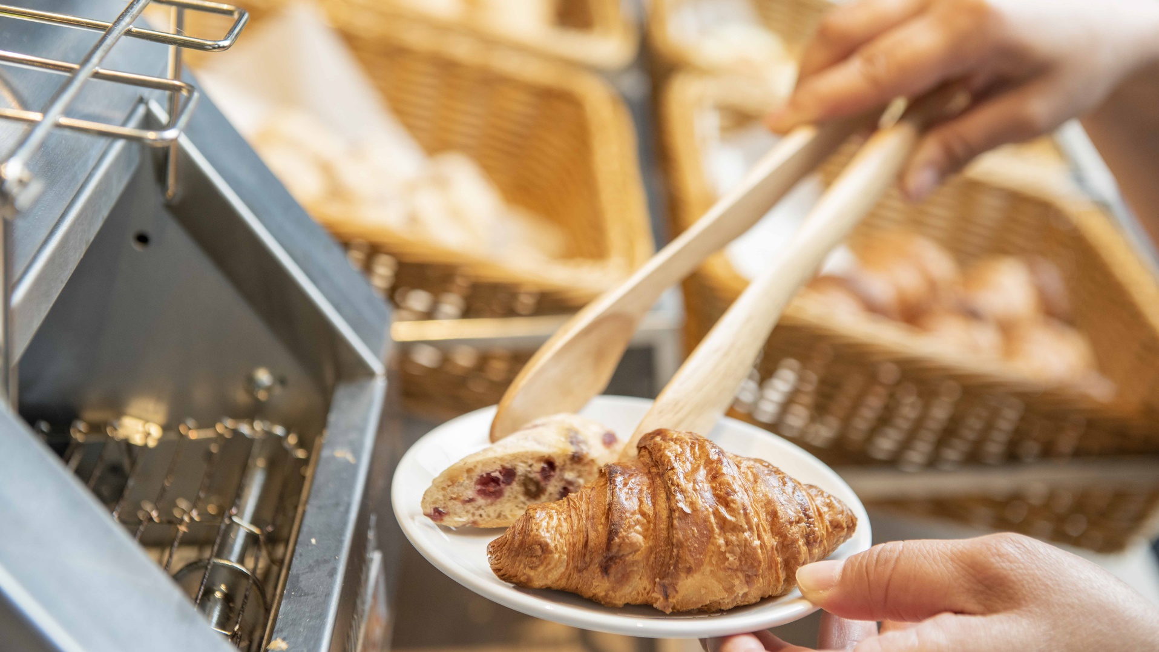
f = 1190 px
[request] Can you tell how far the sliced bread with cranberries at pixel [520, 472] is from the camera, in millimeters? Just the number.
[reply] 475
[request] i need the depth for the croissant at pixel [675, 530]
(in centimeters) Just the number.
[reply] 44.2
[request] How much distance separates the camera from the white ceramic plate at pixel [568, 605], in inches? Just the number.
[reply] 17.3
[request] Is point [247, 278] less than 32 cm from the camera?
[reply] nope
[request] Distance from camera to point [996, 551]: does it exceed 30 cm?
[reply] yep
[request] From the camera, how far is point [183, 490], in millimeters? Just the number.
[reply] 538
